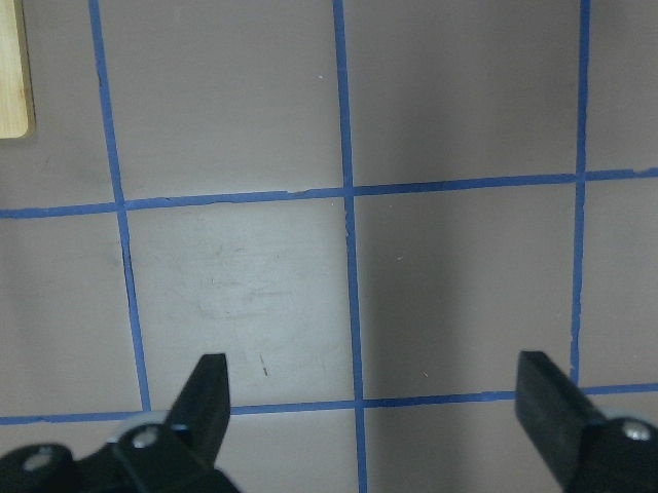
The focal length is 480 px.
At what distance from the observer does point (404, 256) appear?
501mm

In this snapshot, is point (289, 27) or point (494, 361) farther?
point (494, 361)

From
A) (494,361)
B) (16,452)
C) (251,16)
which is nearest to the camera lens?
(16,452)

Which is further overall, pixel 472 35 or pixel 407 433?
pixel 407 433

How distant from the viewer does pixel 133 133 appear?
485mm

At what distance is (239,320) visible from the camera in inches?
20.03

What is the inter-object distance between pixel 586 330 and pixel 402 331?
19.8 cm

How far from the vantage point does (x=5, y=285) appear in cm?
50.4

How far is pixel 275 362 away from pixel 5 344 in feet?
0.956

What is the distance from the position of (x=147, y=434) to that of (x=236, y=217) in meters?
0.408

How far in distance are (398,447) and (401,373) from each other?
8.5 cm

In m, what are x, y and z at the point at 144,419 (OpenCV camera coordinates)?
(-0.203, 0.187, 0.510)

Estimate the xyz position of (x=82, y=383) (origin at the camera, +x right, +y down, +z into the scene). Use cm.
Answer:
(-27.3, 15.0, 51.6)

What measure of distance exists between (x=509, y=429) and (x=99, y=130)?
0.539 m

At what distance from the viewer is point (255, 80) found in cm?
47.9

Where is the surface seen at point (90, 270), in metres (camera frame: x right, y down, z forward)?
(-0.256, 0.026, 0.502)

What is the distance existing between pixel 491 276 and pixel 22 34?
53.2cm

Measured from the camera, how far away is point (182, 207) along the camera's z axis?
49.5cm

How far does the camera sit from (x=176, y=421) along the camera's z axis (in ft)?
0.357

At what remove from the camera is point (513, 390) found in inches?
20.32

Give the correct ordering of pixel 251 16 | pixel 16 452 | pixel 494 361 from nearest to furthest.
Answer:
pixel 16 452 < pixel 251 16 < pixel 494 361

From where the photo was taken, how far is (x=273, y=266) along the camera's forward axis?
19.78 inches

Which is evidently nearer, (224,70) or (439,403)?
(224,70)
